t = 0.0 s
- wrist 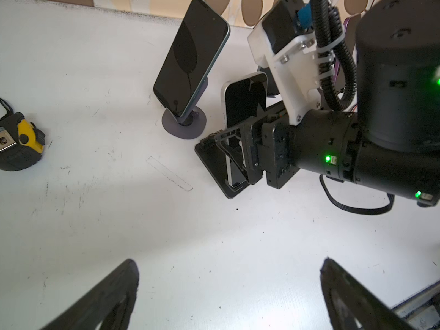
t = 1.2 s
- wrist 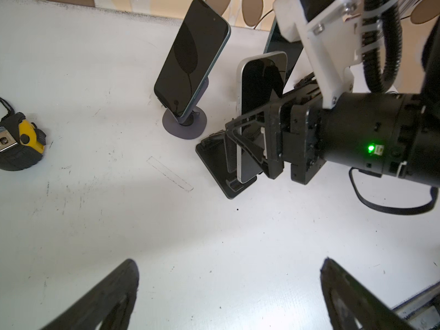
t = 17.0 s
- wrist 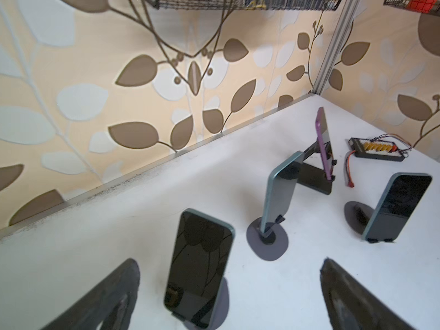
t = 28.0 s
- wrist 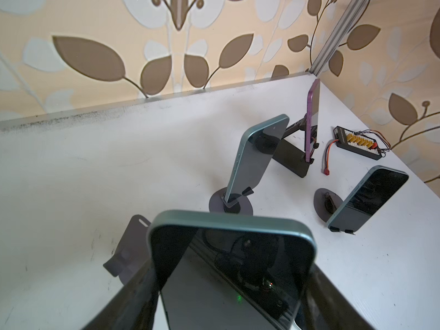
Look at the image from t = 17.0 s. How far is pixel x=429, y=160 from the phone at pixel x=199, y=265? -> 0.742 metres.
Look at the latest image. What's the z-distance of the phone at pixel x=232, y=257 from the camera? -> 0.078 metres.
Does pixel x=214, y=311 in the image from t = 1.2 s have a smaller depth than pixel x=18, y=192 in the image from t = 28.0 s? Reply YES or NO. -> YES.
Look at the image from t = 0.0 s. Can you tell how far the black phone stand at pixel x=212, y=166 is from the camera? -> 0.338 metres.
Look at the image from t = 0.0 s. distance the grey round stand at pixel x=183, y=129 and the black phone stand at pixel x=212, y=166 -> 0.091 metres.
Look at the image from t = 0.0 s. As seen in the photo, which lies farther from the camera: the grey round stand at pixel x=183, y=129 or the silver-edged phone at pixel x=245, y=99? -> The grey round stand.
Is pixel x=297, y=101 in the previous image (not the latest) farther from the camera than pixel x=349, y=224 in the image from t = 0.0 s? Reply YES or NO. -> YES.
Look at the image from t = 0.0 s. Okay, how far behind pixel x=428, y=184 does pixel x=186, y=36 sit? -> 0.164 metres.
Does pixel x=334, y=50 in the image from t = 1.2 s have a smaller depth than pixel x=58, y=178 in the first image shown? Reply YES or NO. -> YES.
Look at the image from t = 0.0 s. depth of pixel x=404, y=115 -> 0.082 metres.
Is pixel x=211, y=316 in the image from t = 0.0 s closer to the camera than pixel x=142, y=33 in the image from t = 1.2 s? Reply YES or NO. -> YES.
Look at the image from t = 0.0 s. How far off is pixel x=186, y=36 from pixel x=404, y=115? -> 0.277 metres.
